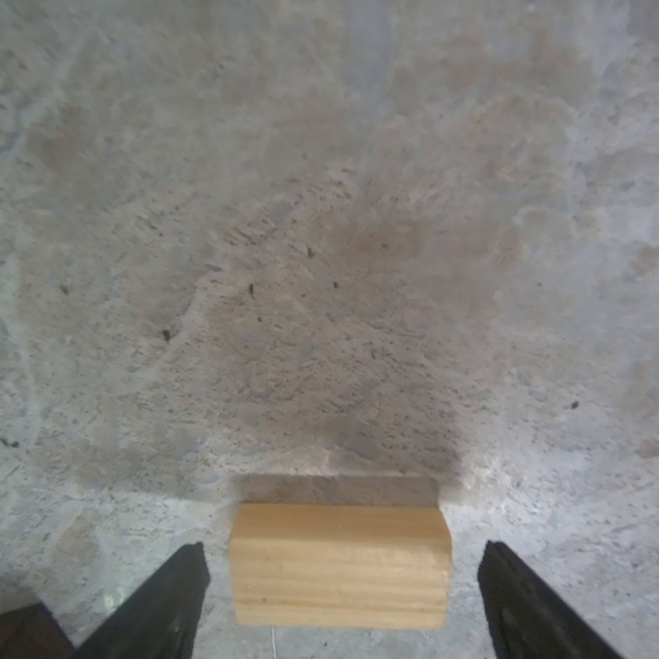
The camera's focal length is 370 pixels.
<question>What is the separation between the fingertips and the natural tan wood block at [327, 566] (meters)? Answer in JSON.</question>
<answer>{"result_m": 0.007}</answer>
